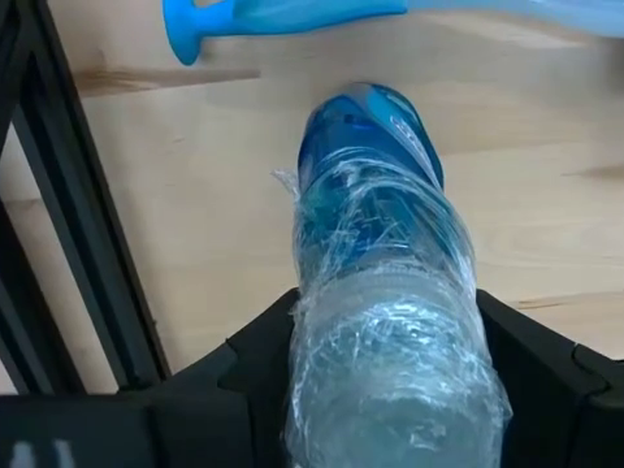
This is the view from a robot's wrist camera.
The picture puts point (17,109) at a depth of 18 centimetres.
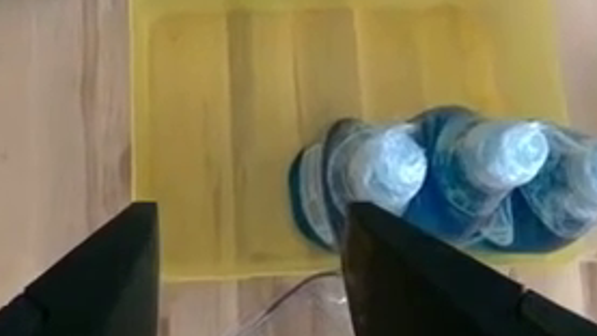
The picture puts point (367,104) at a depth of 48 centimetres.
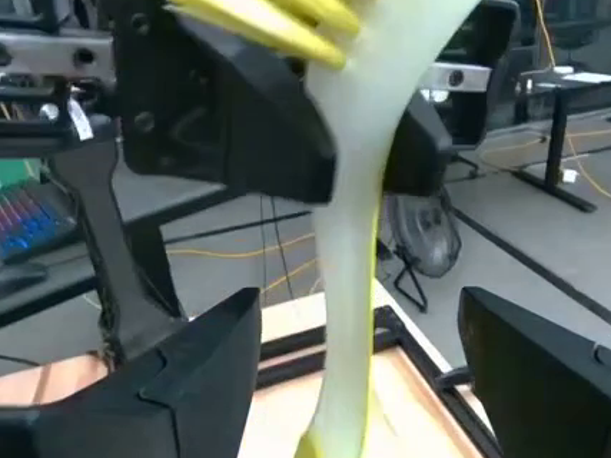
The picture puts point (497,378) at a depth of 9 centimetres.
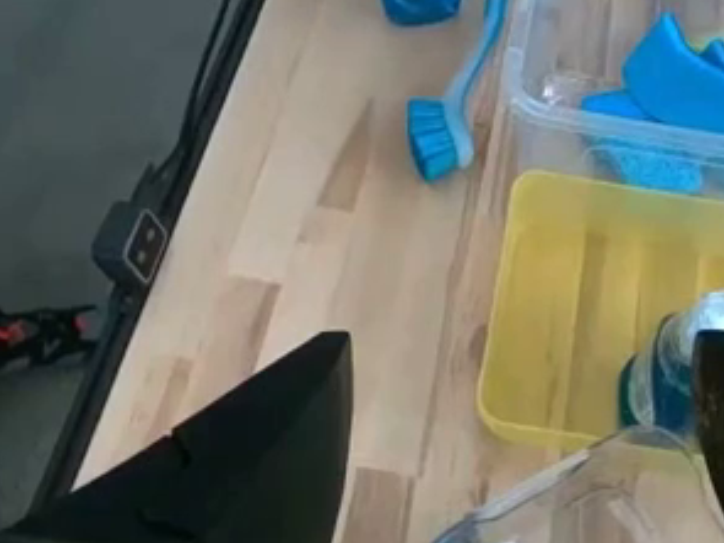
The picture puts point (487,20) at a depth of 69 centimetres.
